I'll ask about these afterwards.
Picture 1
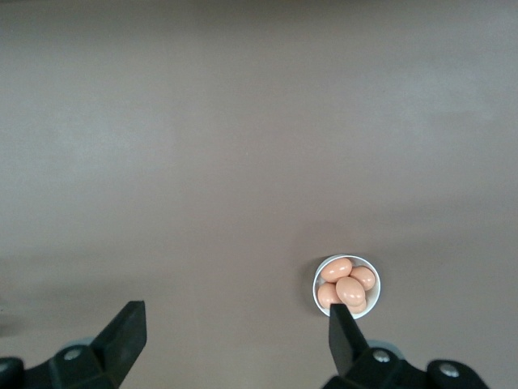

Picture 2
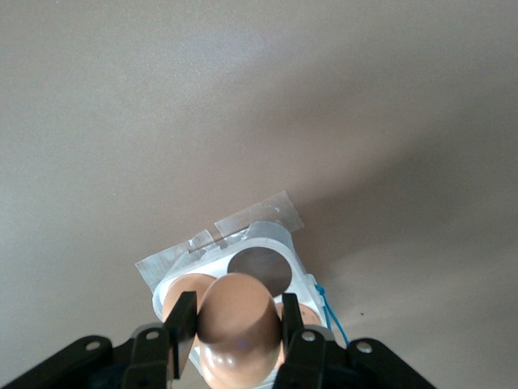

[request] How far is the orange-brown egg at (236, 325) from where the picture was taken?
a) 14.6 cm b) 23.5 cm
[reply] a)
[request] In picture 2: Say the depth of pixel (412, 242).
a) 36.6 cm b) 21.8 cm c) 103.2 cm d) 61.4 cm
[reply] b)
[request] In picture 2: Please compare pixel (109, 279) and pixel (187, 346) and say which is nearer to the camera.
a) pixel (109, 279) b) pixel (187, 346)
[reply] b)
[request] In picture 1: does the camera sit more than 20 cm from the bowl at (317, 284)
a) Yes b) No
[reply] a)
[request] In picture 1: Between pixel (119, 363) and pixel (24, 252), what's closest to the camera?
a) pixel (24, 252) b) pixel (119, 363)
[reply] b)
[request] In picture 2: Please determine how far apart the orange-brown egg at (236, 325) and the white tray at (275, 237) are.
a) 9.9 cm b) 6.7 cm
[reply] b)
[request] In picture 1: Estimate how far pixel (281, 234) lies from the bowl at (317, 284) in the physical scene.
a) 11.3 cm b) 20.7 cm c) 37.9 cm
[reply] a)
